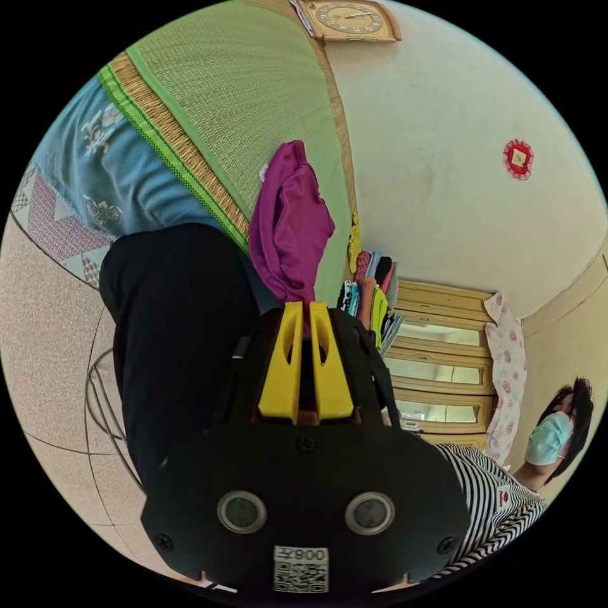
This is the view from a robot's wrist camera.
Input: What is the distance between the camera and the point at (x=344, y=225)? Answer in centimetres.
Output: 85 cm.
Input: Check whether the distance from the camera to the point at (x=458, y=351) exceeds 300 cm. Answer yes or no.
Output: No.
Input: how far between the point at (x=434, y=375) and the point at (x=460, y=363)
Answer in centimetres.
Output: 32 cm.
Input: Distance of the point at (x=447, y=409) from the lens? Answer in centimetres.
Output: 128 cm.
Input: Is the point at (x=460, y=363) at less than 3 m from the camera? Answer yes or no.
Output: Yes.
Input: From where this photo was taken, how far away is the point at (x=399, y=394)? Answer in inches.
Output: 58 in.
